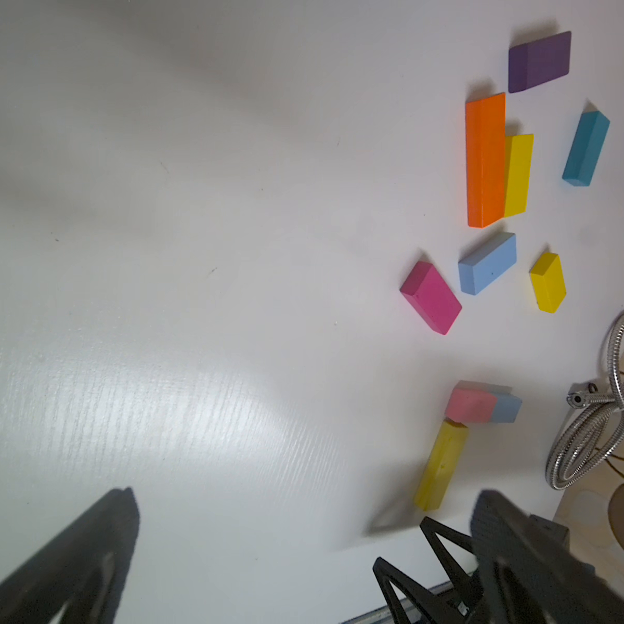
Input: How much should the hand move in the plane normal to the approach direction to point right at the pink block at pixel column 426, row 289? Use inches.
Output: right by 3.7 inches and down by 0.8 inches
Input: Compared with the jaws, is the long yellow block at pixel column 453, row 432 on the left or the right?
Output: right
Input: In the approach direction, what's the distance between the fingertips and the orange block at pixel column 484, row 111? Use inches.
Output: 8.9 inches
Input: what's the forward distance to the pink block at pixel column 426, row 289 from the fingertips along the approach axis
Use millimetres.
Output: 186 millimetres
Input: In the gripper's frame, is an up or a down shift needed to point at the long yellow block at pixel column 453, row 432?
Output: down
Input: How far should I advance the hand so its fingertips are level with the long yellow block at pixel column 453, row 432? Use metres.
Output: 0.196 metres
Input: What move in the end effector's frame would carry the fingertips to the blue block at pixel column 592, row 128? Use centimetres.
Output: right by 27.4 centimetres, up by 8.4 centimetres and forward by 30.7 centimetres
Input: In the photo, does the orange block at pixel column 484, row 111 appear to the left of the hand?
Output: no
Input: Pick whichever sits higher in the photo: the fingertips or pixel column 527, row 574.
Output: the fingertips
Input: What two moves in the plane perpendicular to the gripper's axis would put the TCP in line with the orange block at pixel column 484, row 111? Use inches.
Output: right by 5.2 inches and up by 3.7 inches
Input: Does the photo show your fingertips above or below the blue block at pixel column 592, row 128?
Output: below
